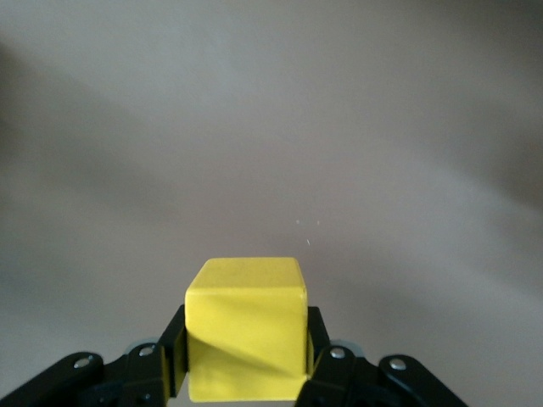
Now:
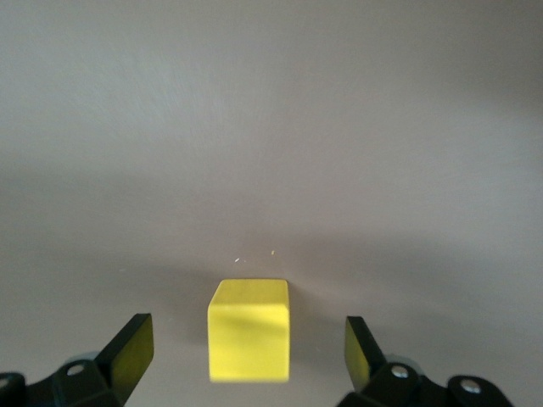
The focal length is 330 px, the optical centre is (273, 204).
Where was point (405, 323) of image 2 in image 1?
[380, 277]
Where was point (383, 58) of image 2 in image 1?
[408, 131]
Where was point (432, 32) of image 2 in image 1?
[438, 124]
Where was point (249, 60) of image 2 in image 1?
[335, 113]
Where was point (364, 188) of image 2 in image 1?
[378, 199]
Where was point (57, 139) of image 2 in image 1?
[215, 128]
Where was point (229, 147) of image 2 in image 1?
[311, 158]
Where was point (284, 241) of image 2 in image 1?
[327, 216]
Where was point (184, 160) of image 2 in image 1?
[284, 158]
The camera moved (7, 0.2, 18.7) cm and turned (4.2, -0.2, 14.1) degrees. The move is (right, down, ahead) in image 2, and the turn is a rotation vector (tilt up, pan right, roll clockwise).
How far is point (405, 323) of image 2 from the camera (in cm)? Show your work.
In image 1: (380, 277)
Lens distortion: small
With the camera's turn undone = (380, 277) rotated by (-4.2, 0.2, -14.1) degrees = (401, 274)
Shift in y = 274 - 323 = -49 px
Pixels from centre = 274 - 204 = 70 px
Depth = (focal length * move down - pixels from centre * move ahead) / shift = (330 * 0.2 - 70 * 18.7) / (-49) = (66 - 1309) / (-49) = -1243 / (-49) = 25.4 cm
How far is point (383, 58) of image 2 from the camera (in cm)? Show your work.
In image 1: (408, 131)
Lens distortion: small
With the camera's turn undone = (408, 131) rotated by (-4.2, 0.2, -14.1) degrees = (388, 126)
Shift in y = 126 - 58 = 68 px
Pixels from centre = 126 - 204 = -78 px
Depth = (focal length * move down - pixels from centre * move ahead) / shift = (330 * 0.2 - (-78) * 18.7) / 68 = (66 - (-1458.6)) / 68 = 1524.6 / 68 = 22.4 cm
